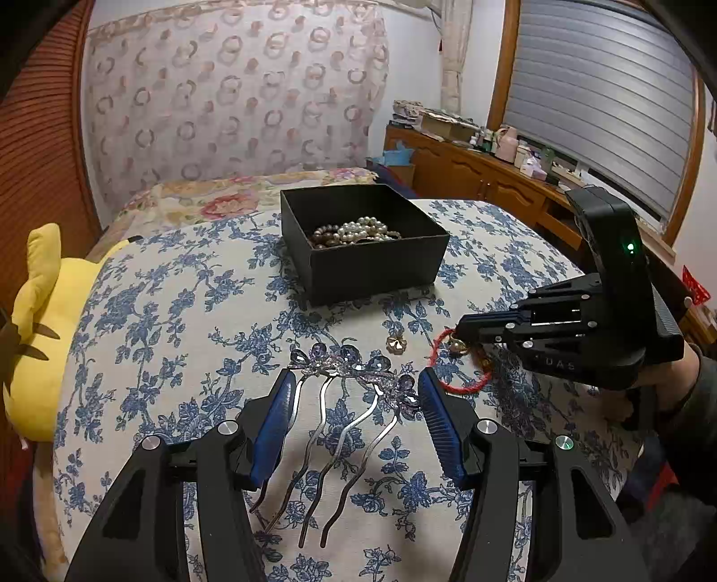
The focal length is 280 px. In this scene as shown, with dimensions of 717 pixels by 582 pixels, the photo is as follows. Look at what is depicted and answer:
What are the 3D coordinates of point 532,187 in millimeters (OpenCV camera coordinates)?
(900, -606, 1129)

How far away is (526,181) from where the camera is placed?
1.149 meters

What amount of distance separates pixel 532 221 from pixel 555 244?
7.01 inches

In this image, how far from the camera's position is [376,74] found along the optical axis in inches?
64.36

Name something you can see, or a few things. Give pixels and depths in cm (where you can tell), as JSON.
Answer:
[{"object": "yellow plush toy", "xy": [36, 322]}, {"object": "black box", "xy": [313, 263], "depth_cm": 19.5}]

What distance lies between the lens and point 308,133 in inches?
71.31

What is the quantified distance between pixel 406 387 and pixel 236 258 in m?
0.211

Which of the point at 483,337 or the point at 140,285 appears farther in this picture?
the point at 140,285

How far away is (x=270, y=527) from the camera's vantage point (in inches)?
4.16

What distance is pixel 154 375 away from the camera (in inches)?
6.26

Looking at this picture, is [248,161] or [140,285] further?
[248,161]

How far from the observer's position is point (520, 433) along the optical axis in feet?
0.522

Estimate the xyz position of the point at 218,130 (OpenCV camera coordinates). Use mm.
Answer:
(-993, -1236, 1485)

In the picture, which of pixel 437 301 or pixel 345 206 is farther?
pixel 345 206

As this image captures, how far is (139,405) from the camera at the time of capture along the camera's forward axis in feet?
0.455

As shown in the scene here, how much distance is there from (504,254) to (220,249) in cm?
36.6

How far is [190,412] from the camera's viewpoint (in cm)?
14.6

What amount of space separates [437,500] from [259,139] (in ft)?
7.194
